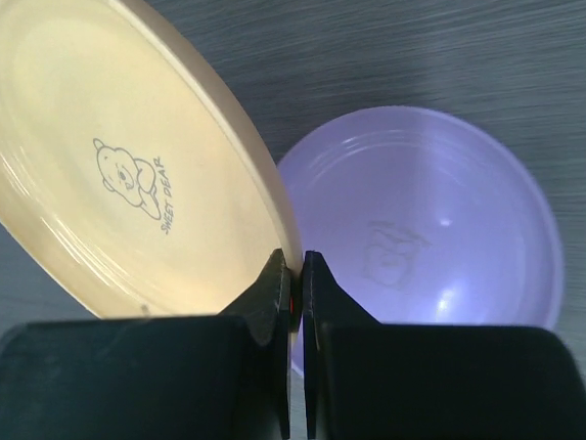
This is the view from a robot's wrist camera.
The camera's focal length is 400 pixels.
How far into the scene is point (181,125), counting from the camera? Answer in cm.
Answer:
13.8 cm
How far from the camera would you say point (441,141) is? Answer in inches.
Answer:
9.5 in
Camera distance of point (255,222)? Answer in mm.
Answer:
145 mm
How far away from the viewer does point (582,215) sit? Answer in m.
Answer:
0.219 m
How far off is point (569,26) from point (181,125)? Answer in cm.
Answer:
22.5 cm
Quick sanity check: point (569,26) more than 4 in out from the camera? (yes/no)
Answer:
yes
